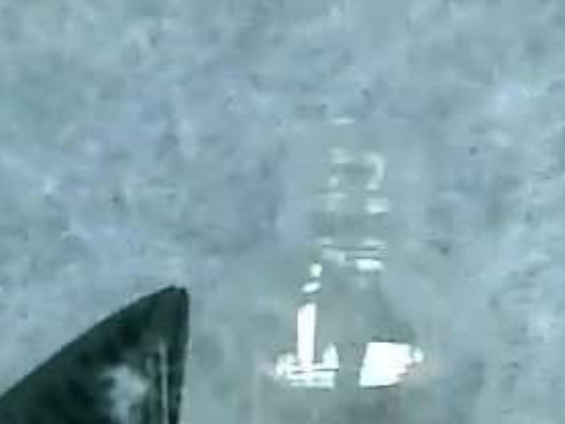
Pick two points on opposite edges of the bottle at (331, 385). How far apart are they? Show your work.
Real size ≈ 4.3 cm
Opposite edges: (222, 371), (481, 405)
Size in pixels = √((481 − 222)² + (405 − 371)²) = 261 px
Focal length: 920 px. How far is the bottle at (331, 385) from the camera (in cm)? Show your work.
Depth = focal length × real size ÷ size in pixels = 920 × 4.3 ÷ 261 = 15.2 cm
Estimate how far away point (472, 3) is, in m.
0.132
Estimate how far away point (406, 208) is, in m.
0.141
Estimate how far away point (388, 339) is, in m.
0.147
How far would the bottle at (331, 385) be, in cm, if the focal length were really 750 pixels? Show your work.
Depth = focal length × real size ÷ size in pixels = 750 × 4.3 ÷ 261 = 12.4 cm
